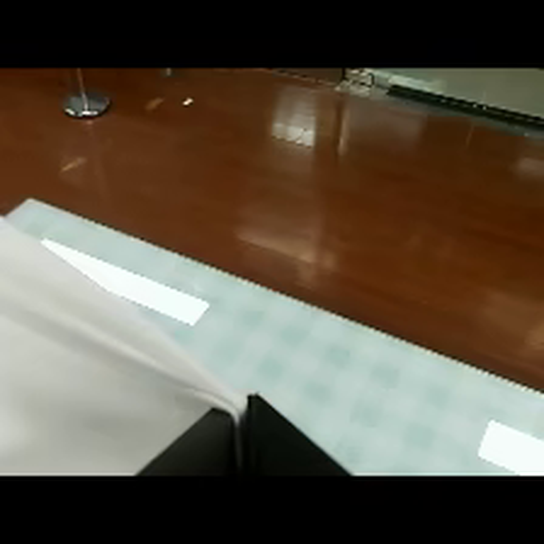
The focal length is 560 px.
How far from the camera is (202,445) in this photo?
148 mm

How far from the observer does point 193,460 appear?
0.138 m
